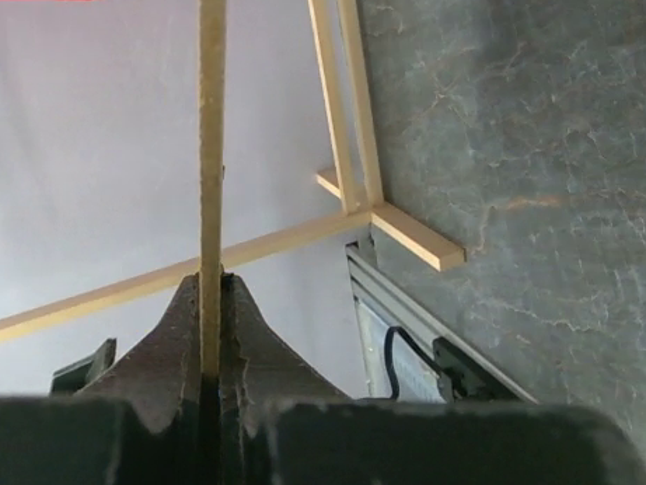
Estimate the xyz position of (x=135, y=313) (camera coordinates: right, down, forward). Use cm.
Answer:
(-22.6, 8.6, 70.6)

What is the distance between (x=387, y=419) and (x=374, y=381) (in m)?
0.84

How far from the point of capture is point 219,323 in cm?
10.2

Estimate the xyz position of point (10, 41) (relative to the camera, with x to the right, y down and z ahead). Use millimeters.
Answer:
(-312, -202, 557)

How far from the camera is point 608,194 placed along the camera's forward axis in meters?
0.36

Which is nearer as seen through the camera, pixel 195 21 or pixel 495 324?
pixel 495 324

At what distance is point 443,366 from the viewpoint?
0.60 m

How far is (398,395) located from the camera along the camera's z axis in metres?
0.78

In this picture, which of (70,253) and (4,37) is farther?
(70,253)

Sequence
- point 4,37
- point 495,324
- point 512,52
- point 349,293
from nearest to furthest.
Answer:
point 512,52
point 495,324
point 4,37
point 349,293

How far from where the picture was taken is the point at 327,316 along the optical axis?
82.1 centimetres

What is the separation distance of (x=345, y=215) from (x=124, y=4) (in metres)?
0.31

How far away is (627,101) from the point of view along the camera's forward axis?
32.5 cm

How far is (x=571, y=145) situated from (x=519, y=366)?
197 millimetres

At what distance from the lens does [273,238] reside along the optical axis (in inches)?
23.33

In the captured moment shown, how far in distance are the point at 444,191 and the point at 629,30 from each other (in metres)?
0.22

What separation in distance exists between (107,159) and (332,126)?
25.1cm

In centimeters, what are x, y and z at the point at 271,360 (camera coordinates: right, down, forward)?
(-0.8, 1.8, 9.2)

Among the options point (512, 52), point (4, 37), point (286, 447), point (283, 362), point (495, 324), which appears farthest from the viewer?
point (4, 37)

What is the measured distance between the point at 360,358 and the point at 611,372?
1.588 feet

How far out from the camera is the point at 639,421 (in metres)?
0.39

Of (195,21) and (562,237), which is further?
(195,21)

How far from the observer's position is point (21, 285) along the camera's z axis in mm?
646
